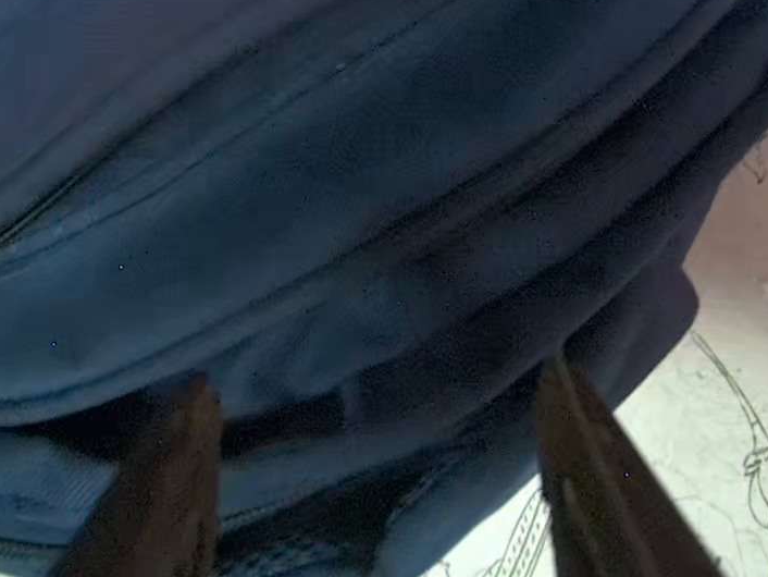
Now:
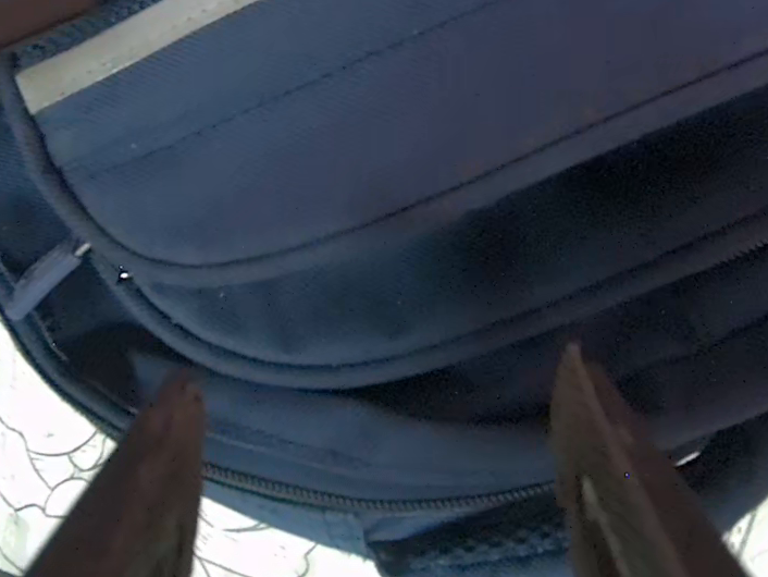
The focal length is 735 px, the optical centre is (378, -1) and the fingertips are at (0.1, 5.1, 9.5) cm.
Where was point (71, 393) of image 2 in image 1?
out of view
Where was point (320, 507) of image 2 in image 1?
[21, 556]
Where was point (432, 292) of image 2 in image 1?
[108, 312]
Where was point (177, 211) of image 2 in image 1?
out of view
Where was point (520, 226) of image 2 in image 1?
[191, 232]
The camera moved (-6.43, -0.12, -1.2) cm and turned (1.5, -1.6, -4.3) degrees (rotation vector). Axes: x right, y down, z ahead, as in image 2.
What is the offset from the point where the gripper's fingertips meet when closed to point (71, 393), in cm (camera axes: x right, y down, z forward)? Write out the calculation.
Same point in image 1: out of view, so can't triangulate
Depth ≈ 17.9 cm
Right of the camera ≈ -7.5 cm
Down from the camera ≈ 9.0 cm
From the fingertips = (right, down, depth) - fingertips = (-7.5, 9.0, 17.9) - (0.1, 5.1, 9.5) = (-7.6, 3.9, 8.4) cm
Is that point where the fingertips would close? no
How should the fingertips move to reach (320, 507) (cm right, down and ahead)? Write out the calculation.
Same point in image 1: (21, 556)
Lens distortion: small
Without the rotation = (21, 556) rotated by (-1.5, 1.6, 4.3) degrees = (-2, 551)
Parallax in x = -2 - 320 = -322 px
Pixels from centre = -2 - 378 = -380 px
Depth = (focal length × move right - pixels from centre × move ahead) / parallax = (735 × (-6.43) - (-380) × (-1.2)) / (-322) = (-4726.05 - 456) / (-322) = -5182.05 / (-322) = 16.1 cm
Right of the camera ≈ -1.3 cm
Down from the camera ≈ 10.4 cm
From the fingertips = (right, down, depth) - fingertips = (-1.3, 10.4, 16.1) - (0.1, 5.1, 9.5) = (-1.4, 5.3, 6.6) cm
Is that point where the fingertips would close? no
